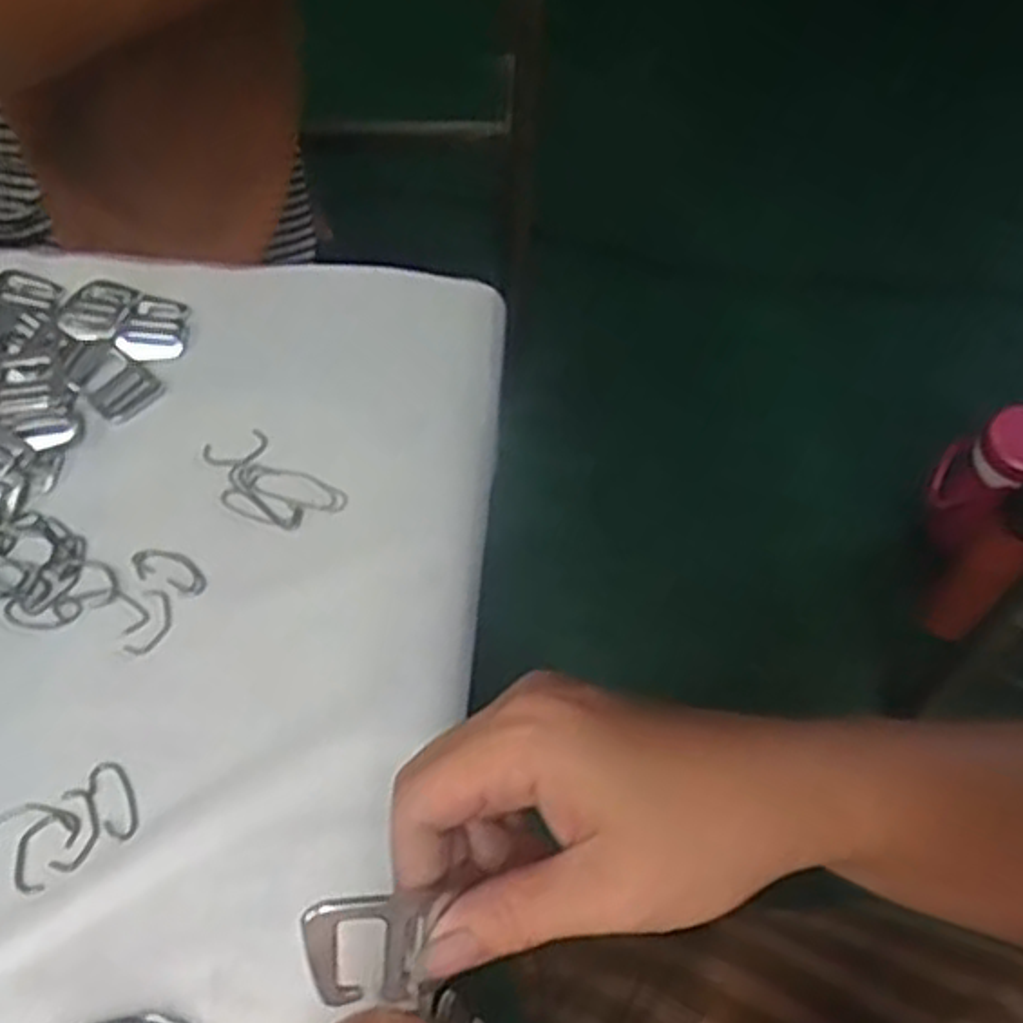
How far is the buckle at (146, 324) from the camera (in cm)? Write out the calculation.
Endpoints: (114, 338), (188, 338)
Physical span ~ 4.0 cm
Span in the image = 188 - 114 = 74 px
Focal length ~ 1030 px
Depth = focal length * physical span / span in the image = 1030 * 4.0 / 74 = 55.7 cm
